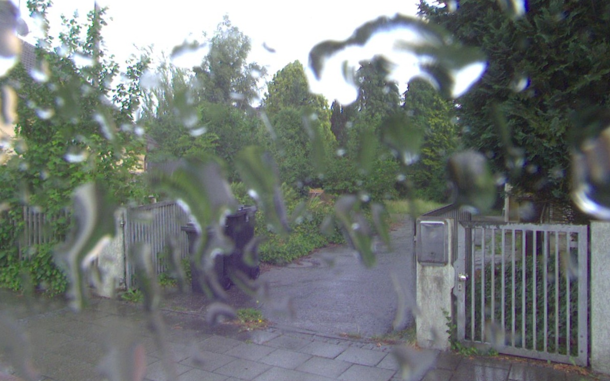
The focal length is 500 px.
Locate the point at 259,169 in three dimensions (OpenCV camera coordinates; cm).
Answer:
(-133, -59, 1422)

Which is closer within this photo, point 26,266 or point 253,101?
point 26,266

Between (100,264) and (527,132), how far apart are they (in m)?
4.94

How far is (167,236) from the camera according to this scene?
23.0 ft

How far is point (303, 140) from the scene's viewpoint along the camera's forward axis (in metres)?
22.4

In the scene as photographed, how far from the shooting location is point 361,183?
18.4m

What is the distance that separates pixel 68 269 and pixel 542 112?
570 cm

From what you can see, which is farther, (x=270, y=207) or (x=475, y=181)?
(x=475, y=181)

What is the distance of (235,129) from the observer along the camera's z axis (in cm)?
1412

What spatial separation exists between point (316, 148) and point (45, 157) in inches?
601

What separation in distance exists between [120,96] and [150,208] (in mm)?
2539

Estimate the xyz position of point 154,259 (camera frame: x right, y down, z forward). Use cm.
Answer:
(-206, 91, 665)

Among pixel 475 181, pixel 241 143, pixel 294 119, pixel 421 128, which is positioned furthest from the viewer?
pixel 421 128

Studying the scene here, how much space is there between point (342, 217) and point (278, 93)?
70.9 ft

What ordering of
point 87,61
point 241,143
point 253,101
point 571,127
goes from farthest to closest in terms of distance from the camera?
point 253,101 > point 241,143 > point 87,61 > point 571,127

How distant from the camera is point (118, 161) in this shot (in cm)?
760

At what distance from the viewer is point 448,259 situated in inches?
164

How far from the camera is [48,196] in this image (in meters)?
6.67

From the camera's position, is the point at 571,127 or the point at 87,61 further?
the point at 87,61

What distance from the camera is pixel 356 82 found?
134 ft

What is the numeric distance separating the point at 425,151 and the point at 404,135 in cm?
257

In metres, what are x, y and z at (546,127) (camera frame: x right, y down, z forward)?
(1.92, -0.49, 4.11)

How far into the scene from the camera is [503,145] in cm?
436
